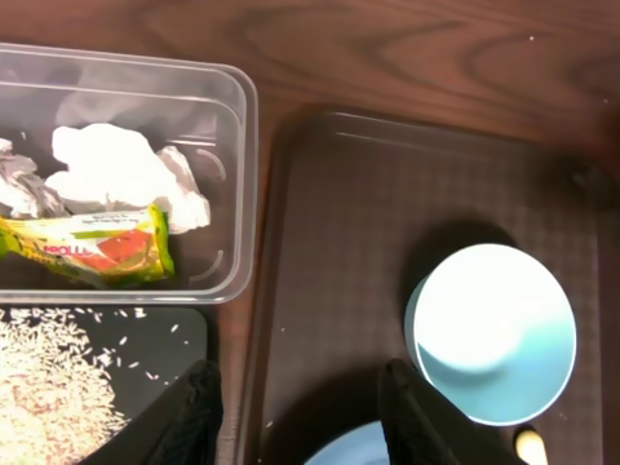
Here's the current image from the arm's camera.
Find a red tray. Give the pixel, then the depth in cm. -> can't see any red tray
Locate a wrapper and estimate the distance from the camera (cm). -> (74, 243), 25.6 cm
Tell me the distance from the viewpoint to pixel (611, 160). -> 38.7 cm
